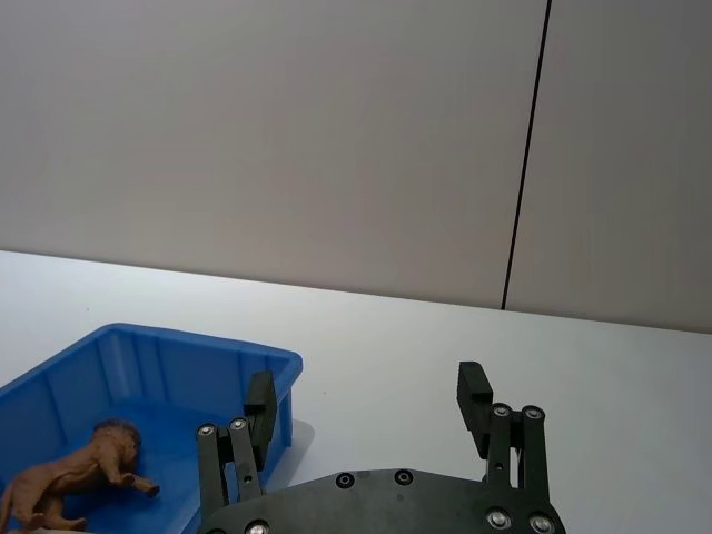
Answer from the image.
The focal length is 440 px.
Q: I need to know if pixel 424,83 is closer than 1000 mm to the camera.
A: yep
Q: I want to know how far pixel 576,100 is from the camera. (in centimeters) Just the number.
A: 45.9
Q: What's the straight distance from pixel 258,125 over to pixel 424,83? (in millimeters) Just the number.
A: 206
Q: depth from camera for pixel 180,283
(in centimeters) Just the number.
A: 60.8
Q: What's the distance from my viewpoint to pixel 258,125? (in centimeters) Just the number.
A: 54.2
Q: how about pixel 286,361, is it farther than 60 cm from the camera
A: nope
